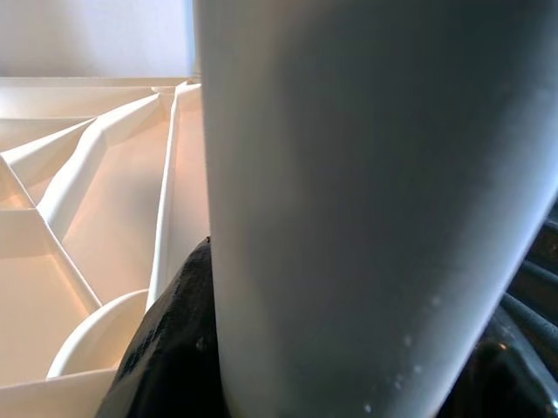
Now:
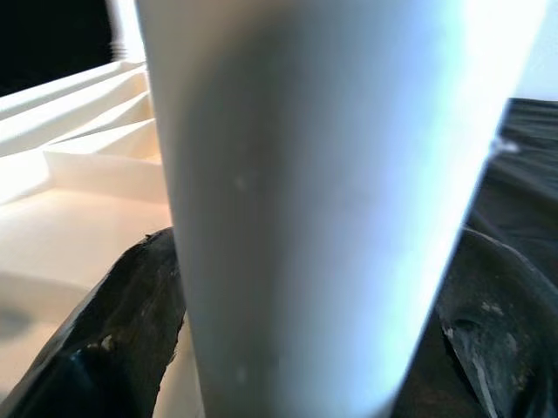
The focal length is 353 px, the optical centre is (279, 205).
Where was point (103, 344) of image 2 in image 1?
on the gripper
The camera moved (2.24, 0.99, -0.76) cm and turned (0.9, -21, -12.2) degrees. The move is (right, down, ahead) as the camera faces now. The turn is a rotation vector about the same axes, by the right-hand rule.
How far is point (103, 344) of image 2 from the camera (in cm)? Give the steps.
In image 1: it moves with the camera, so can't triangulate
Estimated depth ≈ 5.8 cm
